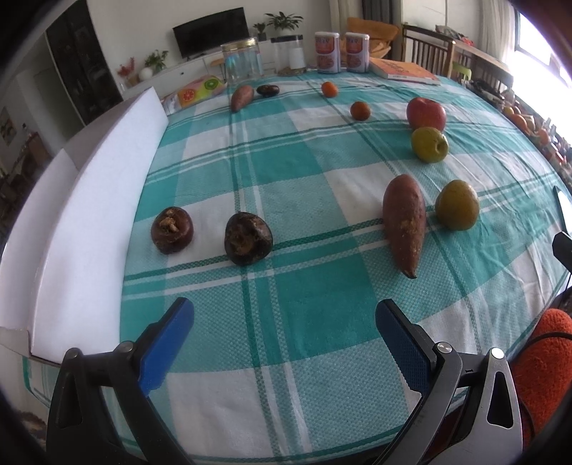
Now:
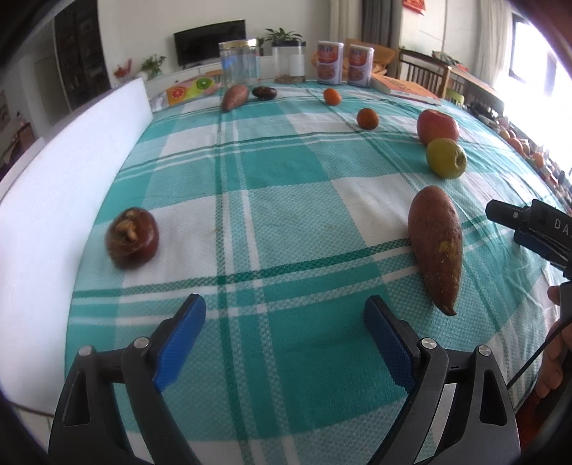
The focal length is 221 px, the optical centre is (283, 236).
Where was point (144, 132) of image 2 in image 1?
[163, 136]
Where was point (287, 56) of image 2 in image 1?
[287, 50]
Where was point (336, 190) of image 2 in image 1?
[327, 181]
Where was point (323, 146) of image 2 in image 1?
[318, 142]
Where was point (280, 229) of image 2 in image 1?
[283, 215]
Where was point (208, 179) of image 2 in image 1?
[226, 178]
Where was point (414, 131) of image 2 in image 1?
[405, 117]
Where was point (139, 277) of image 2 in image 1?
[180, 258]
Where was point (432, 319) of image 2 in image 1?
[398, 281]
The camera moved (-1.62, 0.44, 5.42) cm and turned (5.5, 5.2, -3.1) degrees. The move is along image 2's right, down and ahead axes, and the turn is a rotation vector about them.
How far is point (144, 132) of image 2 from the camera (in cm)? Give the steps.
Match in image 1: (163, 136)
Lens distortion: too large to triangulate
Estimated depth ≈ 29.9 cm
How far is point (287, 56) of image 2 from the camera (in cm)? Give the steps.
Match in image 1: (287, 50)
Lens distortion: too large to triangulate
Estimated depth ≈ 39.3 cm
